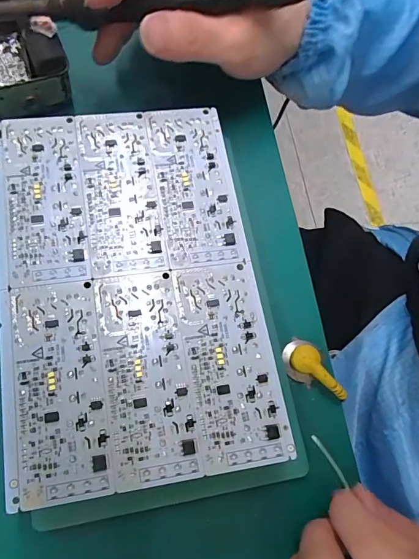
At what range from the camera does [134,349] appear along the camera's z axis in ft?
0.57

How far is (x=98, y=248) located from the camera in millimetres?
190

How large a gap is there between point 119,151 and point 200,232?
6.9cm

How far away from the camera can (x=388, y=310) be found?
0.38m

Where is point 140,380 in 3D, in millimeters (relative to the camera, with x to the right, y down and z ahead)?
(-35, 51, 170)

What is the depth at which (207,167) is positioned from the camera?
0.22 metres

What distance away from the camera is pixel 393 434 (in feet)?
1.12

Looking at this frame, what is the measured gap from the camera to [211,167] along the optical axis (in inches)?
8.76

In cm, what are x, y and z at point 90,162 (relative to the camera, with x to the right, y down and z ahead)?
(-7.0, -6.7, 20.7)

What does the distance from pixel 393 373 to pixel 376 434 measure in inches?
2.44

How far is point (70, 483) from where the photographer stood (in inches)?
5.80

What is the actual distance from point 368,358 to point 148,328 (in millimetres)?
266

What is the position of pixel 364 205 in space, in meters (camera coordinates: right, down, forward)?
(0.476, -0.223, 1.204)

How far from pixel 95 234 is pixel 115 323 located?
52 millimetres

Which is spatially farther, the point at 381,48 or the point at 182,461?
the point at 381,48

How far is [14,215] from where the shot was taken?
0.19m

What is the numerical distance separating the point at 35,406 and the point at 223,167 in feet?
0.56

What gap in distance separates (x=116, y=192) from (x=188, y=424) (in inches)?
5.26

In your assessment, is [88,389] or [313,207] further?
[313,207]

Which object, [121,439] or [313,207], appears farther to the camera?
[313,207]

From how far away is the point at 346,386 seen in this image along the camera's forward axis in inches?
14.21

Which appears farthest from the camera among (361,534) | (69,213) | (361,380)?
(361,380)

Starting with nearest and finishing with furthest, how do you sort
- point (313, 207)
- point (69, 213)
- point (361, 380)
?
1. point (69, 213)
2. point (361, 380)
3. point (313, 207)
